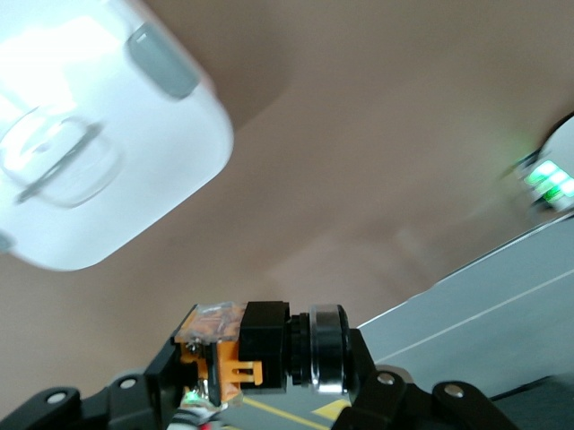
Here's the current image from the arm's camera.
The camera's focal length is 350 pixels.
- Camera-to-point x=514, y=60 range?
- 49.6cm.
- which one is more distant point x=441, y=233 or the orange switch at pixel x=230, y=367
- Point x=441, y=233.
- How far do you reckon the orange switch at pixel x=230, y=367 is from point x=327, y=323?
- 4.0cm.
- Checking: how far is point x=97, y=108 from point x=514, y=60?
- 55.1cm.
